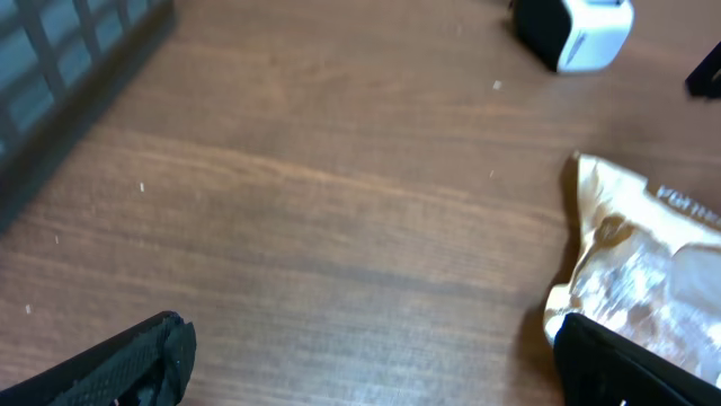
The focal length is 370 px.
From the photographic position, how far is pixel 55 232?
0.186 metres

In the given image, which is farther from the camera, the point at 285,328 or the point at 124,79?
the point at 124,79

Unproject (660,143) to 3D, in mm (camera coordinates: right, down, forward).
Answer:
(283, -57, 342)

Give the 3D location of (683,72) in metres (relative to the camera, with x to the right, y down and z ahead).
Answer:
(0.411, -0.168, 0.462)

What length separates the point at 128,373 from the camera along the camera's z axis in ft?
0.236

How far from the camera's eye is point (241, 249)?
0.651 ft

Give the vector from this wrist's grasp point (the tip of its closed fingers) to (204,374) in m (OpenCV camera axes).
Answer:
(-0.067, 0.040, 0.062)

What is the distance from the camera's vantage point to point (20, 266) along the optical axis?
17.2 cm

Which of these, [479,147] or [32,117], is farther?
[479,147]

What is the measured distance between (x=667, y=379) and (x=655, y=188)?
267mm

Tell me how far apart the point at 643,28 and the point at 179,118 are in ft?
2.033

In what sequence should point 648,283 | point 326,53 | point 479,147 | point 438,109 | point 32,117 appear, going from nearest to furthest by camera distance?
point 32,117 < point 648,283 < point 479,147 < point 438,109 < point 326,53

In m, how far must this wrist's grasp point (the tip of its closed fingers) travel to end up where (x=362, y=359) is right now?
0.087

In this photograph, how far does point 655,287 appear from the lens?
193 millimetres

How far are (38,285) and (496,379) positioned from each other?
22.1 centimetres

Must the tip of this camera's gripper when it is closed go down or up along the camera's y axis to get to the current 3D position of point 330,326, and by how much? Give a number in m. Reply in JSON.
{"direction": "down", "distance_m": 0.026}

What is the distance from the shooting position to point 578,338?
0.277ft

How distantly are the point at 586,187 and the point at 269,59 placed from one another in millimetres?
270

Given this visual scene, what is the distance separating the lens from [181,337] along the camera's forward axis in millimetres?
91

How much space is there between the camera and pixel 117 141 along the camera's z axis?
231mm

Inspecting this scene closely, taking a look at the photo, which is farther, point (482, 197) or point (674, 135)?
point (674, 135)

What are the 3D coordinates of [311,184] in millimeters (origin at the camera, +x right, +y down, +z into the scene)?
(-32, -13, 237)

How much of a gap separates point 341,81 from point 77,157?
19.9cm

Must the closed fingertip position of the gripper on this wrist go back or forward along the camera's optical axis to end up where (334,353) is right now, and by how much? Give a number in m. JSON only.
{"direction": "forward", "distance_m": 0.077}

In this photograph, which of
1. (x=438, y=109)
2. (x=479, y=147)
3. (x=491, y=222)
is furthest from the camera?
(x=438, y=109)

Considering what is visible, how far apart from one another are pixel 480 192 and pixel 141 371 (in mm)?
229

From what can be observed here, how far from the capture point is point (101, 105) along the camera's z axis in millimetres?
239
